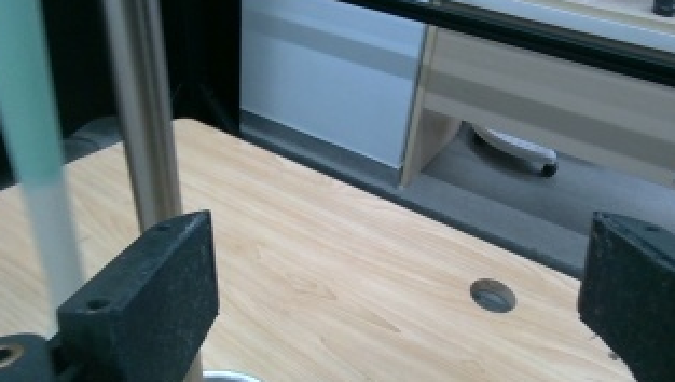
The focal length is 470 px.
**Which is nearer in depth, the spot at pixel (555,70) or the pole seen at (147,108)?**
The pole seen at (147,108).

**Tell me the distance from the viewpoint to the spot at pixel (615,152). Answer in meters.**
1.307 meters.

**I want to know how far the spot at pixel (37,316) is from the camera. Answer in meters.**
0.432 meters.

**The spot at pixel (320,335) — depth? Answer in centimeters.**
43.5 centimeters.

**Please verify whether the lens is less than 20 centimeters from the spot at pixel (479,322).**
No.

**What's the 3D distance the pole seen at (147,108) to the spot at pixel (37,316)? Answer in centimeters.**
35.5 centimeters.

